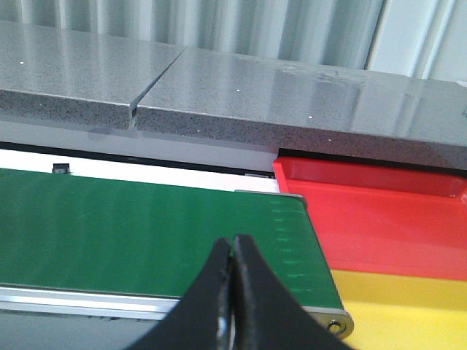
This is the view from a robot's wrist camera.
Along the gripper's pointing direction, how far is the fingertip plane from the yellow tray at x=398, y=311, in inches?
7.0in
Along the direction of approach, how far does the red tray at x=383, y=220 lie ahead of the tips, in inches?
13.4in
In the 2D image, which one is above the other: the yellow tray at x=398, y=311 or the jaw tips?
the jaw tips
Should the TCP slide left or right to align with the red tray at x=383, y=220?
right
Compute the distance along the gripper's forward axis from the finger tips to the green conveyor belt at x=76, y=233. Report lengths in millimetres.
153mm
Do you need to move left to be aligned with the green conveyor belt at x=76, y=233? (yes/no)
yes
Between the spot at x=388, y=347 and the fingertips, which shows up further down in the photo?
the spot at x=388, y=347
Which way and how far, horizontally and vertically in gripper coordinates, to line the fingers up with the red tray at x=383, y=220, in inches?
8.0in to the right, then 6.7in down
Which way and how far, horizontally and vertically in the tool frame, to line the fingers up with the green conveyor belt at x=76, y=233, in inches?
5.0in to the left, then 3.2in down
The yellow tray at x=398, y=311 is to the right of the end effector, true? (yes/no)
yes
